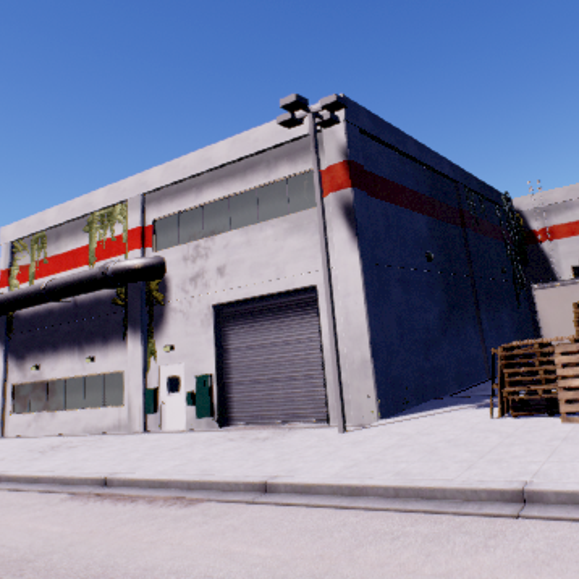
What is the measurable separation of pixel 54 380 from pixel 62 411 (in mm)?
1715

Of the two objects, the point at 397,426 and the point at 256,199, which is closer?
the point at 397,426

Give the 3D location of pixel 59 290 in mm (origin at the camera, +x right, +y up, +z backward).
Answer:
(-10232, 229, -25853)

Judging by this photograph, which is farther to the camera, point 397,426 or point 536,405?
point 397,426

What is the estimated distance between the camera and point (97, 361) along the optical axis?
25806 mm

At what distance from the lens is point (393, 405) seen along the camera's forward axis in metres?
17.6

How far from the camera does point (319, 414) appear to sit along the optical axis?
18379 mm

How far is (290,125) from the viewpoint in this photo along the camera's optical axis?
17.0m

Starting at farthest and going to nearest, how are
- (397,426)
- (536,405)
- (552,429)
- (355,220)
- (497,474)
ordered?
(355,220), (397,426), (536,405), (552,429), (497,474)

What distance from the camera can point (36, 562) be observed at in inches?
372

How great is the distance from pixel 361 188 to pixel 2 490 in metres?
13.2

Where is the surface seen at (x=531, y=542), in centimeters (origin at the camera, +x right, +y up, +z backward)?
(304, -311, -663)

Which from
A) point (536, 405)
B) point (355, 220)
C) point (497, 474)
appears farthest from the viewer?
point (355, 220)

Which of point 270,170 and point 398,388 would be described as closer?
point 398,388

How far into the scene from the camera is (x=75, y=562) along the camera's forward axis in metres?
9.10

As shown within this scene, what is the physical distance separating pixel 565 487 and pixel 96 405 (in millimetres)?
22244

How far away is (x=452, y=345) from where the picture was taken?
22245 millimetres

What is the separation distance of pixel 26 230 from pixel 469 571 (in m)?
29.4

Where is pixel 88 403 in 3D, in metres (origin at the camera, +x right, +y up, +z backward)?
(-8.78, -4.83, -26.26)

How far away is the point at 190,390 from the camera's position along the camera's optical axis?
21.9m

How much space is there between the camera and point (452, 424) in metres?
13.9

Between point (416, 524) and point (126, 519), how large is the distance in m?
5.68

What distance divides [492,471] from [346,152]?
11489mm
